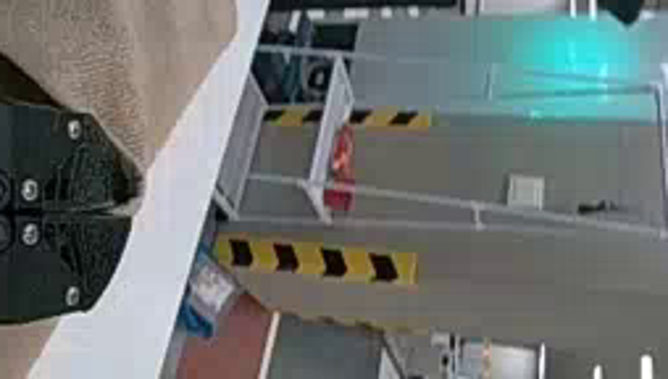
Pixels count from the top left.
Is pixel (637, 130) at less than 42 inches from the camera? no
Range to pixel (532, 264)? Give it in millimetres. 1935 millimetres
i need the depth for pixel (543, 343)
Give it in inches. 97.8 inches
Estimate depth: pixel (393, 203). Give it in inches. 84.4 inches
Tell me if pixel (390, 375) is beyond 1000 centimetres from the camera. no
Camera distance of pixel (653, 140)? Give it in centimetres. 206.2 centimetres
